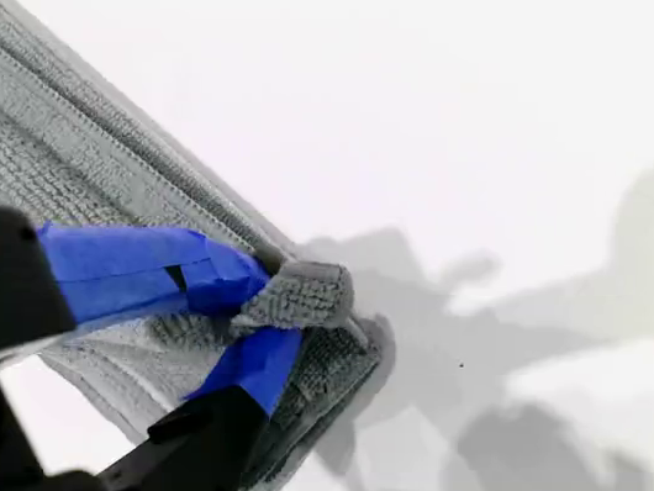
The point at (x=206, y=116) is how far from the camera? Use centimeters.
16.3 centimeters
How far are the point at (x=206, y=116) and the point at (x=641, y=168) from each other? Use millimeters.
115 millimeters
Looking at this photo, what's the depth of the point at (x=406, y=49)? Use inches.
5.5 inches
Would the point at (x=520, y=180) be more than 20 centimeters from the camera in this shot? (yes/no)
no
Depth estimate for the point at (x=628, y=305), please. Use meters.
0.140 meters
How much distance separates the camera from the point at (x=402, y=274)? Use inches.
6.2 inches
